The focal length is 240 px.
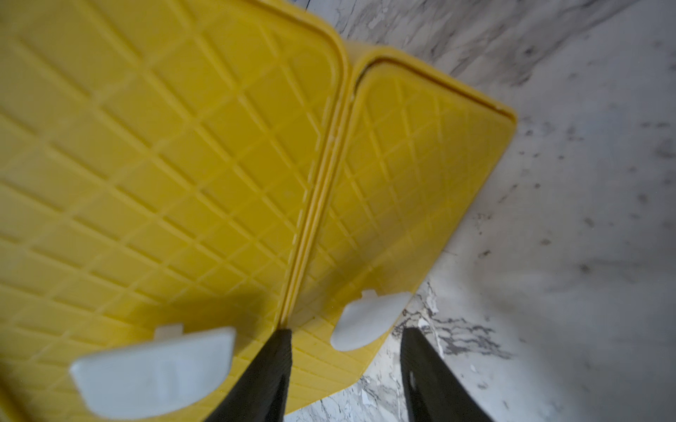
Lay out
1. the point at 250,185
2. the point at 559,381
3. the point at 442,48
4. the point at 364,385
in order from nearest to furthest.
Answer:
the point at 250,185 < the point at 559,381 < the point at 442,48 < the point at 364,385

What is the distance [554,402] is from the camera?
81 mm

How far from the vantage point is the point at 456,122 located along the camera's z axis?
0.074 metres

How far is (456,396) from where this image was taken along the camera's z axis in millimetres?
62

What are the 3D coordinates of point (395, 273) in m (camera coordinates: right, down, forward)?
(0.026, 0.028, 0.111)

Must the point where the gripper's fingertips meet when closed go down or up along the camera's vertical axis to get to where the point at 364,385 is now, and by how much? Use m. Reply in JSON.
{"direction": "down", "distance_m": 0.070}

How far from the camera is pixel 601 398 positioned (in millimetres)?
72

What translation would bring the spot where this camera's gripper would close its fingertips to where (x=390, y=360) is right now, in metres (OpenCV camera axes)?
(0.032, 0.040, 0.056)

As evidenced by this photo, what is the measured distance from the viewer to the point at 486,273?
0.102 m

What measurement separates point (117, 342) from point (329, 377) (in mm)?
114

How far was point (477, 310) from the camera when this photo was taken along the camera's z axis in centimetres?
10.4

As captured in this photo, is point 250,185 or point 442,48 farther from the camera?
point 442,48

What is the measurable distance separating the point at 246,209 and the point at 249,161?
0.50 inches

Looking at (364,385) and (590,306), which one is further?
(364,385)

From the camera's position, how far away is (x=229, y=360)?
0.076 m

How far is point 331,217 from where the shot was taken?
0.074 meters

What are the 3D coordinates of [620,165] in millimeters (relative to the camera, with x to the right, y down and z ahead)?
(83, -12, 70)

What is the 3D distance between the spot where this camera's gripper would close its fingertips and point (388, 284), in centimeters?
3.4

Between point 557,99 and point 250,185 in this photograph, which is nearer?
point 250,185

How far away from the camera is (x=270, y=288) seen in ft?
0.268

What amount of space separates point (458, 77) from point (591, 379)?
11.8cm

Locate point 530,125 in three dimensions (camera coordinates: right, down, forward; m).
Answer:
(0.072, -0.030, 0.089)

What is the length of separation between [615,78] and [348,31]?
0.188 m

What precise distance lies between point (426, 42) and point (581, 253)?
118mm

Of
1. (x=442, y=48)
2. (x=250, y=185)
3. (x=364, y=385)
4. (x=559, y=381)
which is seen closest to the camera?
(x=250, y=185)

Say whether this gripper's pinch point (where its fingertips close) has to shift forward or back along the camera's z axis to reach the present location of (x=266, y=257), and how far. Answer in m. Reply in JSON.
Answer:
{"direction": "back", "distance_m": 0.021}
